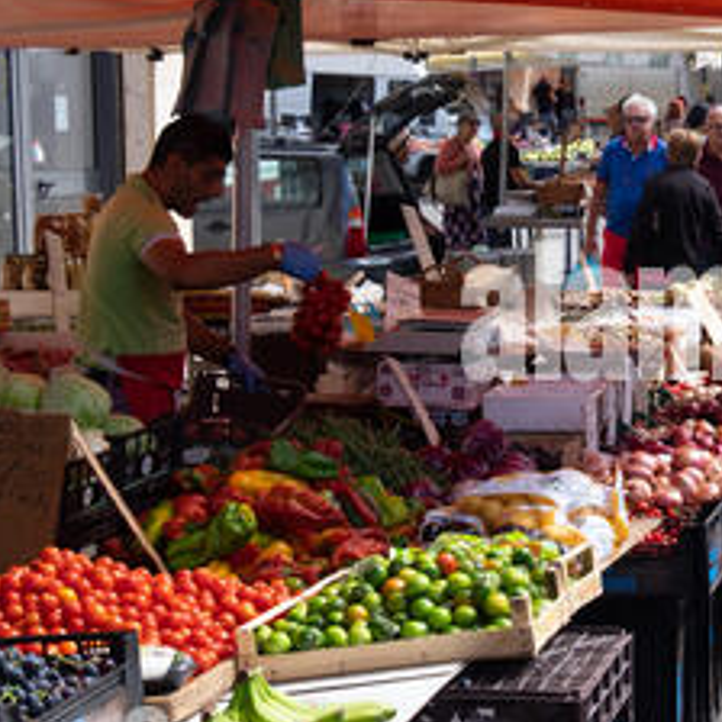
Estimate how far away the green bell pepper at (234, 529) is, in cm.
520.3
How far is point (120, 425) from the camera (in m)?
5.852
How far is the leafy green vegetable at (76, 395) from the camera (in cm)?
586.7
